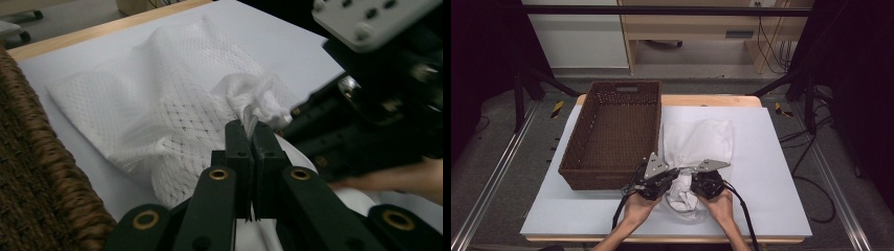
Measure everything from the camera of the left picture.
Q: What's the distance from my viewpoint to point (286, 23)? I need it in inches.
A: 18.0 in
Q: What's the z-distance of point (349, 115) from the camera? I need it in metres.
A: 0.145 m
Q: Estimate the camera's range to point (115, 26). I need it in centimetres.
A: 42.7 cm
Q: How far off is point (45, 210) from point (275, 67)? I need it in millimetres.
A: 321 mm
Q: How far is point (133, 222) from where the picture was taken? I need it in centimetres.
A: 5.6 cm
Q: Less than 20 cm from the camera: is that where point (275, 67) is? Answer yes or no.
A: No
